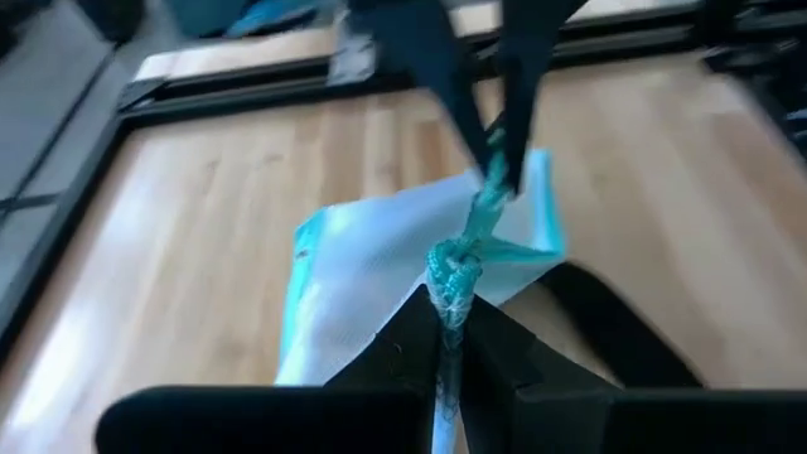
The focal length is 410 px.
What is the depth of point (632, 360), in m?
0.28
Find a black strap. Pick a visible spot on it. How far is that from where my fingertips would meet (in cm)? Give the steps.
Where the fingertips would meet: at (444, 301), depth ≈ 11.0 cm
Black strap: at (646, 365), depth ≈ 28.0 cm
Ahead = object depth - fingertip depth = 28.0 - 11.0 = 17.0 cm
Right of the fingertips ≈ 15.6 cm
Down from the fingertips ≈ 7.4 cm
Total distance = sqrt(ahead^2 + right^2 + down^2) = sqrt(17.0^2 + 15.6^2 + 7.4^2) = 24.2 cm
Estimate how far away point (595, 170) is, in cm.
39.9
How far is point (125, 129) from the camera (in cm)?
54.3
